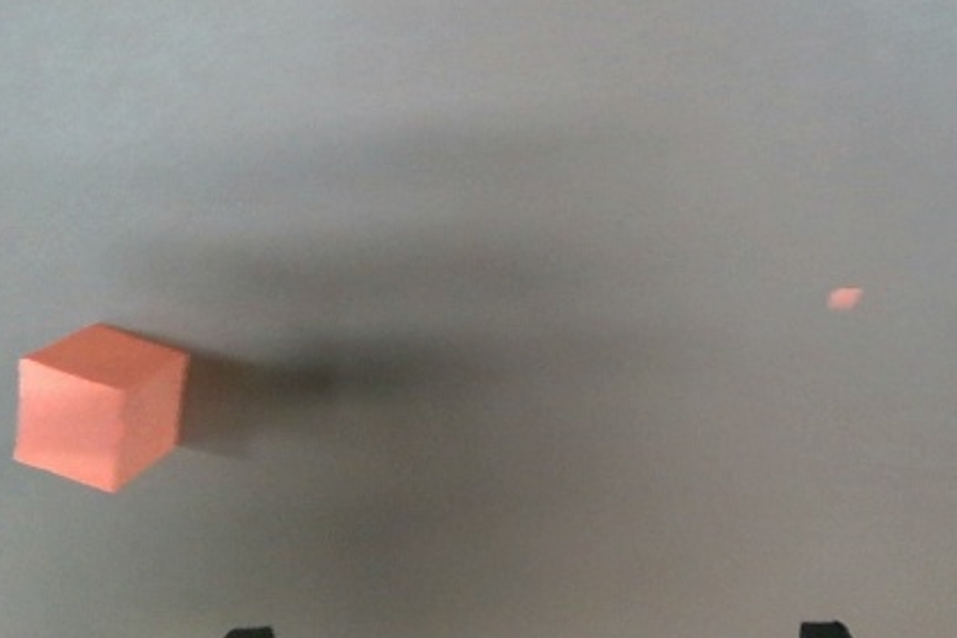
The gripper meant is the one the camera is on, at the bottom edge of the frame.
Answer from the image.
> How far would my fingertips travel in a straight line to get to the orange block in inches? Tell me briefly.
Something like 14.5 inches.
